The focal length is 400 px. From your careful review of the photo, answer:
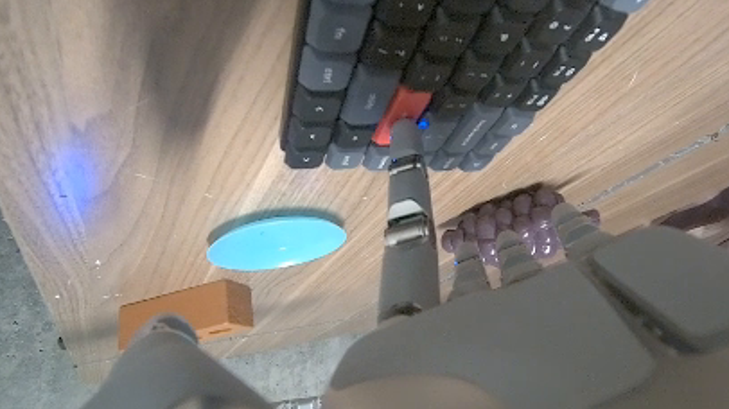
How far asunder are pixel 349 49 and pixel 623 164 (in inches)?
12.22

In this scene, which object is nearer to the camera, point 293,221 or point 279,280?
point 293,221

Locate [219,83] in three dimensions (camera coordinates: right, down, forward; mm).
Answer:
(-54, -44, 170)

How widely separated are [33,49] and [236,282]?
0.29 m

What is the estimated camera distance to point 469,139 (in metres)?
0.19

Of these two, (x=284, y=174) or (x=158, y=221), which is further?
(x=158, y=221)

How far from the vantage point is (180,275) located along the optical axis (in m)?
0.37

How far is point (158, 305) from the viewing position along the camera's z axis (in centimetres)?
40.8

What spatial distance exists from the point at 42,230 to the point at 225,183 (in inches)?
4.00

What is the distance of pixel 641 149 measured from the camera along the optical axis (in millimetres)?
307

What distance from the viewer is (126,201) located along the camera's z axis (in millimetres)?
243

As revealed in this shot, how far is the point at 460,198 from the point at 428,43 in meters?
0.21

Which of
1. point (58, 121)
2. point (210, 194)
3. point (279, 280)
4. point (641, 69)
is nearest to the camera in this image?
point (58, 121)

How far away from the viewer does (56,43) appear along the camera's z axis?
0.15 metres

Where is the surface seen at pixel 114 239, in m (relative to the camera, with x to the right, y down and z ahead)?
(-0.152, 0.020, 0.283)

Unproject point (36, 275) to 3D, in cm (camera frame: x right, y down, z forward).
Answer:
(-21.3, 4.3, 31.2)

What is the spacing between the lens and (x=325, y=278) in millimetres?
478

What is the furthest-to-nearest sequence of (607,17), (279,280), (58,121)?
1. (279,280)
2. (58,121)
3. (607,17)

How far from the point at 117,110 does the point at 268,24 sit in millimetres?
73

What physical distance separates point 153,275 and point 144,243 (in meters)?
0.07

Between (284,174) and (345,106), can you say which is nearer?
(345,106)

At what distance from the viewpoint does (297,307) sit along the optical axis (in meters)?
0.60

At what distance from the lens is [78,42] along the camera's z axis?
14.6 centimetres
